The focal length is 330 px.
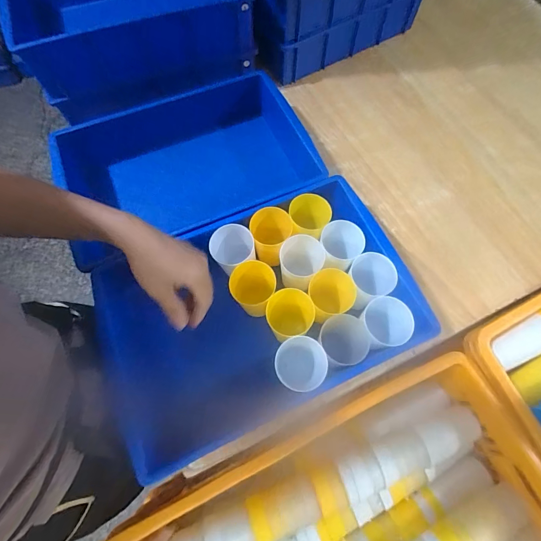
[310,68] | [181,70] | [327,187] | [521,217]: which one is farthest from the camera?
[310,68]

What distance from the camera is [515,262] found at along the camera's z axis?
23.93 inches

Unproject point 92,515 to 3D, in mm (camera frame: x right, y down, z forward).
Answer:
(-288, 384, 585)

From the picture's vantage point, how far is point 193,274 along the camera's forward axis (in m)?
0.366

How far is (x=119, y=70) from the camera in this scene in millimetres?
581

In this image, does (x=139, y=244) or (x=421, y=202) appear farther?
(x=421, y=202)

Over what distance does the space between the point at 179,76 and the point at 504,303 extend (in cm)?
71.4

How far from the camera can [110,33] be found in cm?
55.6

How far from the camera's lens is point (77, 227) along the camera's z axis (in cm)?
34.5

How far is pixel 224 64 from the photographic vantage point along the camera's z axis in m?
0.601

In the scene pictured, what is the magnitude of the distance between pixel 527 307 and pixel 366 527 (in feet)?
1.434

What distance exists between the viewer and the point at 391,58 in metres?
0.815

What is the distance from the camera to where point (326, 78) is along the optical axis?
743mm

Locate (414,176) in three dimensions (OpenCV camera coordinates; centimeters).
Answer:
(29.4, -19.9, 66.3)

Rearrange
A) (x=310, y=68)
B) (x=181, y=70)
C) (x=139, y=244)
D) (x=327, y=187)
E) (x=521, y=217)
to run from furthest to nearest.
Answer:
(x=310, y=68) → (x=521, y=217) → (x=181, y=70) → (x=327, y=187) → (x=139, y=244)

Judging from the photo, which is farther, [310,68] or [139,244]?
[310,68]

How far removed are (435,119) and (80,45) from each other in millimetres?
742

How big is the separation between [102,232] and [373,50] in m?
0.839

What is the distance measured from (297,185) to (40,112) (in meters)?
2.037

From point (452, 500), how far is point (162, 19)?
944 millimetres

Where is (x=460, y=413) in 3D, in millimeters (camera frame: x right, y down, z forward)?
(325, 237, 603)

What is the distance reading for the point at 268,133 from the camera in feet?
2.201

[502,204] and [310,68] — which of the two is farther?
[310,68]
